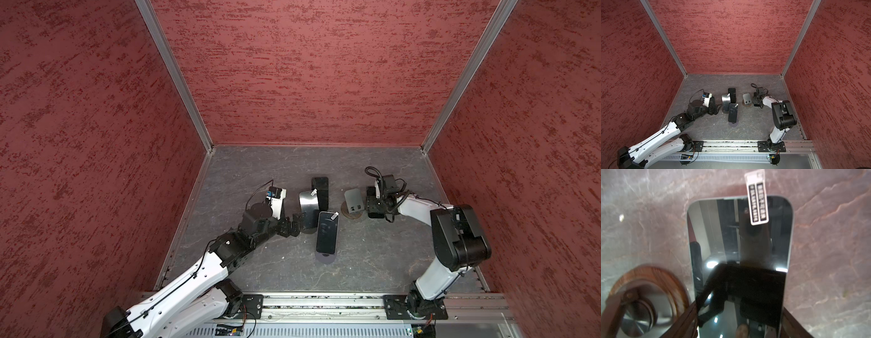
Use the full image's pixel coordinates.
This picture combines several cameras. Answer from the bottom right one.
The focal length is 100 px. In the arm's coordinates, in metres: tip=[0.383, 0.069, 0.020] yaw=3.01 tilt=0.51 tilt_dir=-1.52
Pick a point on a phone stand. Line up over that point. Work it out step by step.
Phone stand: at (644, 300)
Where the gripper would land: (734, 300)
Gap right in the picture ≈ -0.096 m
Gap up in the picture ≈ 0.000 m
Picture right, in the arm's axes = (cos(yaw), sin(yaw)) = (cos(3.01), sin(3.01)) = (-0.991, 0.131)
Picture up, in the arm's axes = (-sin(yaw), cos(yaw)) = (-0.131, -0.991)
Move = gap right × picture right + gap up × picture up = -0.096 × (-0.991, 0.131) + 0.000 × (-0.131, -0.991) = (0.095, -0.013) m
Goal = tip + move = (0.383, 0.069) + (0.095, -0.013) = (0.478, 0.056) m
Distance to move = √(0.095² + (-0.013)²) = 0.096 m
Lined up already (within 0.02 m)? 0.096 ≥ 0.02, so no
